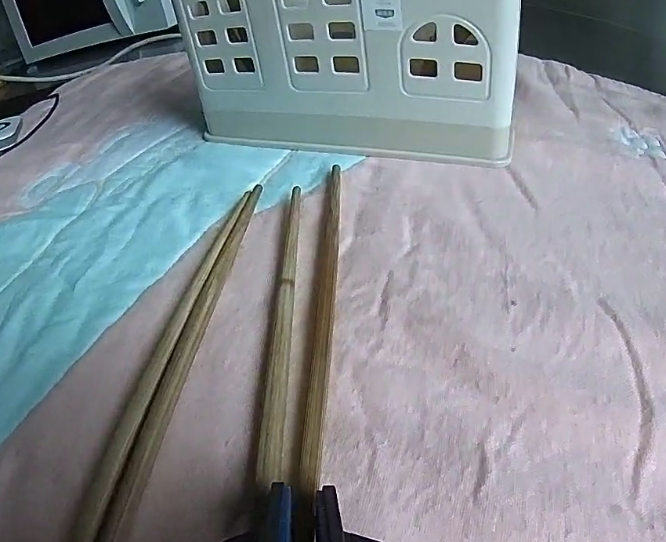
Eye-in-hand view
The camera sees the point at x=522, y=253 at a depth of 19.5 centimetres.
Checking the point at x=54, y=359 against the cream plastic holder at x=345, y=41, the farther from the camera turns out to be the cream plastic holder at x=345, y=41.
The point at x=459, y=264 is at a depth of 19.1 centimetres.
Of the point at x=71, y=375 and the point at x=1, y=187, the one farther from the camera is the point at x=1, y=187.
The range offset of the point at x=626, y=144 beyond the point at x=460, y=13 is 7.3 centimetres.
The distance from the point at x=1, y=187 to the cream plastic holder at x=345, y=41 is 29.2 centimetres.
